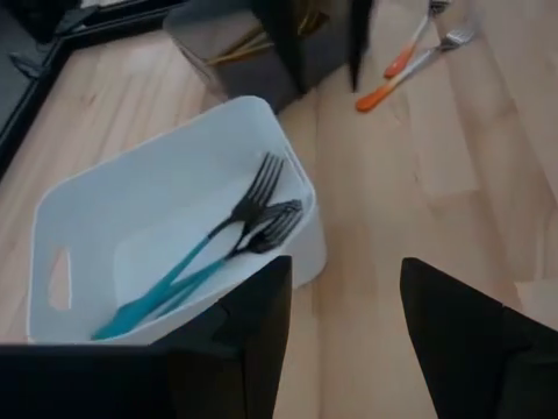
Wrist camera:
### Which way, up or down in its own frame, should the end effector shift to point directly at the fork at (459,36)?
Shift up.

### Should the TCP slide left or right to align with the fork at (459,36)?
Right, no doubt.

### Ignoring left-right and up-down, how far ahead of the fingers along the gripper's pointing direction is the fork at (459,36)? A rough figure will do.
About 13 in along the axis.

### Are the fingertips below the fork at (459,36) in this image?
Yes.

